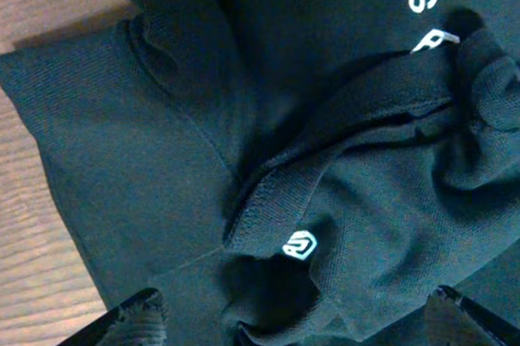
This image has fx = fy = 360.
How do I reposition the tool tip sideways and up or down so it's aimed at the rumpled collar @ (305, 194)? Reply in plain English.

To center the rumpled collar @ (305, 194) on the tool axis, the gripper moves 0.4 cm right and 0.9 cm up.

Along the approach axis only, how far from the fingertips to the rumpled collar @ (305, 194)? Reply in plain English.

Along where the gripper points, the separation between its tips and the rumpled collar @ (305, 194) is 4.5 cm.

